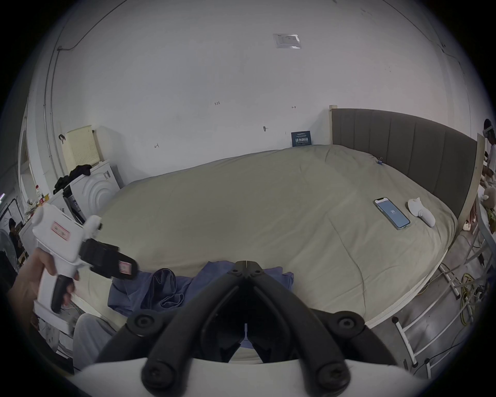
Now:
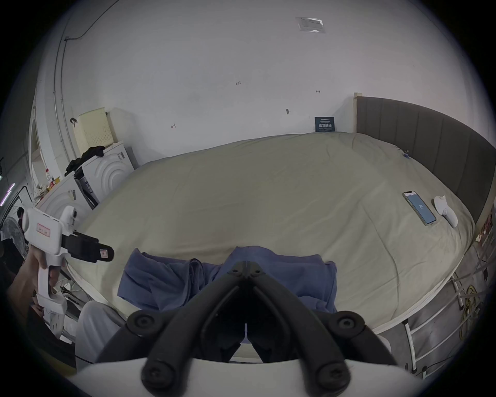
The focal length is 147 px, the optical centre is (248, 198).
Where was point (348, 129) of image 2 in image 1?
[324, 141]
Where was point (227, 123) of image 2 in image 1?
[208, 142]
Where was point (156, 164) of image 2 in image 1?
[141, 184]
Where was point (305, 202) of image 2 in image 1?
[273, 218]
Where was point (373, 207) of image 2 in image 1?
[340, 218]
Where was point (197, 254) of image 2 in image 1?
[176, 269]
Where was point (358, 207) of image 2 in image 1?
[324, 219]
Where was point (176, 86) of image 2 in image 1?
[159, 107]
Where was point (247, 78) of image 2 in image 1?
[226, 98]
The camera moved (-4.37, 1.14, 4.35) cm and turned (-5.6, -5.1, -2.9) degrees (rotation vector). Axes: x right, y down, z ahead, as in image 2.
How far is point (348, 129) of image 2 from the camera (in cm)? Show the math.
Same point in image 1: (324, 141)
Lens distortion: too large to triangulate
Depth ≈ 98.1 cm
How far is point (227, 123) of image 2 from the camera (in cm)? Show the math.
Same point in image 1: (208, 142)
Lens distortion: too large to triangulate
Depth ≈ 106.9 cm
